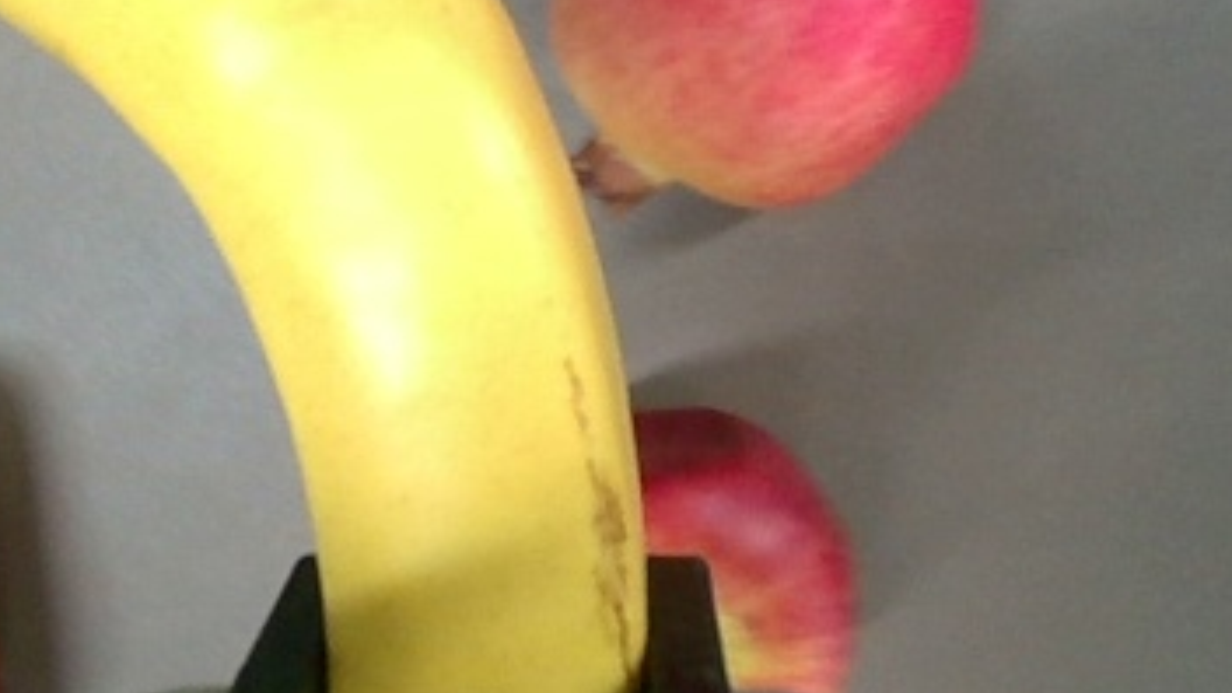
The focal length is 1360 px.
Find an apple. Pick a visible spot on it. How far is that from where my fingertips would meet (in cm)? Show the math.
Where the fingertips would meet: at (496, 678), depth ≈ 16.4 cm
Apple: at (729, 498), depth ≈ 24.2 cm
Ahead = object depth - fingertip depth = 24.2 - 16.4 = 7.8 cm
Right of the fingertips ≈ 3.7 cm
Down from the fingertips ≈ -0.3 cm
Distance = sqrt(ahead^2 + right^2 + down^2) = sqrt(7.8^2 + 3.7^2 + (-0.3)^2) = 8.6 cm
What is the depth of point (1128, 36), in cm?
28.6
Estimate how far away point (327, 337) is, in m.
0.126
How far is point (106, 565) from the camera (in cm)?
31.5
